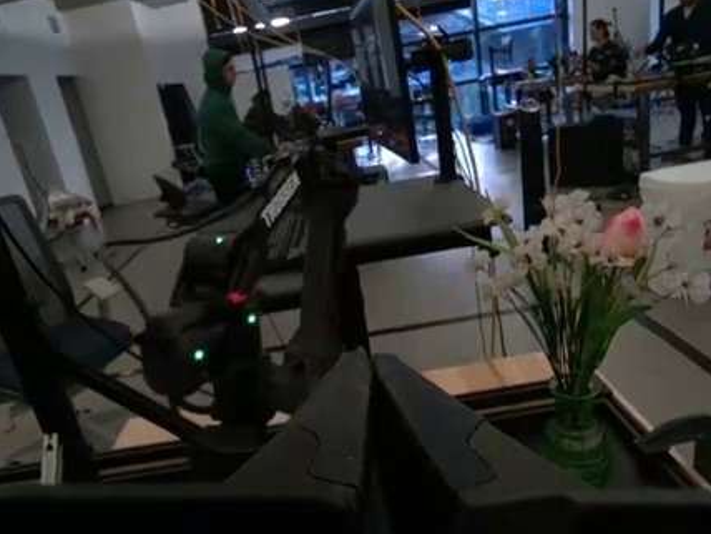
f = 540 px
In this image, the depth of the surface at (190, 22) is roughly 5.29 m.
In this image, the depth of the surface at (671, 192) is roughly 2.65 m.
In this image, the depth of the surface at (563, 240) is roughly 0.52 m.
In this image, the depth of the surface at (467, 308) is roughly 3.11 m.
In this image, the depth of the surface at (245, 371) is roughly 0.55 m.
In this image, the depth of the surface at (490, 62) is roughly 5.12 m.
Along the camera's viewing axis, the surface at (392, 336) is 2.91 m out.
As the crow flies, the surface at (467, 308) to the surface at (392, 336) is 0.50 m.
